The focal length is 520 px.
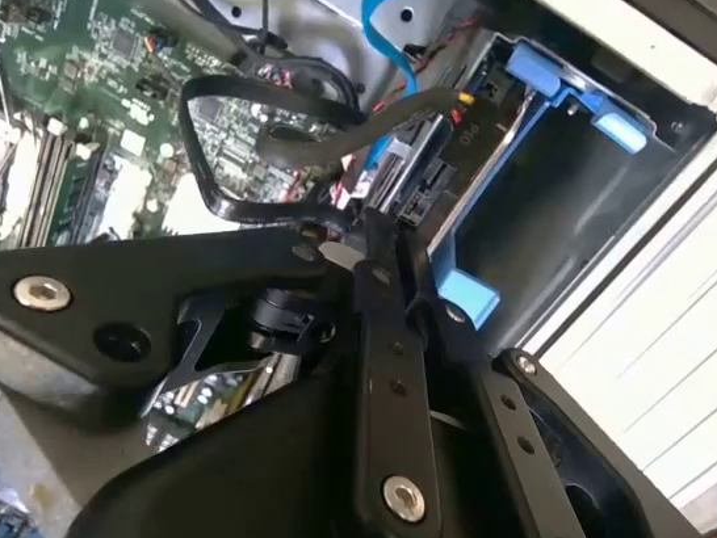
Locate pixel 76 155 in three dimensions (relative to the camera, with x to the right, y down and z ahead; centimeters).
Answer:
(-17.0, -6.9, 31.5)

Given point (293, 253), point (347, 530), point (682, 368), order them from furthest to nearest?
point (682, 368) > point (293, 253) > point (347, 530)

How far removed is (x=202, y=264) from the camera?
94mm

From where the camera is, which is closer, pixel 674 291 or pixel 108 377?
pixel 108 377

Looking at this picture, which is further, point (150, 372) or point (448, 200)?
point (448, 200)

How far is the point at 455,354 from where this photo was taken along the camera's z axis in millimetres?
109

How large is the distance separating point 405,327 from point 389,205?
0.094 m

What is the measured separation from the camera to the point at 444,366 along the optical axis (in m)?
0.109

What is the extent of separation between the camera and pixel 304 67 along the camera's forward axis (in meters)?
0.287

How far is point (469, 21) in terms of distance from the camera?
18.2 centimetres

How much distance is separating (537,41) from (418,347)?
10.6 centimetres

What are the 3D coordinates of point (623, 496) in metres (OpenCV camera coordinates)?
(0.046, 0.039, 0.089)

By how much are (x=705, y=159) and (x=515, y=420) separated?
4.29 inches

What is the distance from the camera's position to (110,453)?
0.223ft

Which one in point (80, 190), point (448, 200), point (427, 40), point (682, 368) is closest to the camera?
point (448, 200)

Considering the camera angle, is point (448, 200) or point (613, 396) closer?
point (448, 200)

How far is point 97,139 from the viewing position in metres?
0.330

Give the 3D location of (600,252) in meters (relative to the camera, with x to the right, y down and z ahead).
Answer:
(0.081, -0.005, 0.171)

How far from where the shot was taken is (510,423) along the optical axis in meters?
0.088

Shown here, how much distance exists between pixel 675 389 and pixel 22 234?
47.7 centimetres

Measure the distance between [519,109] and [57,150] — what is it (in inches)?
11.27

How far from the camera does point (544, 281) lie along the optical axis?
19.9cm

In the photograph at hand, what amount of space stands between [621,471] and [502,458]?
0.030m
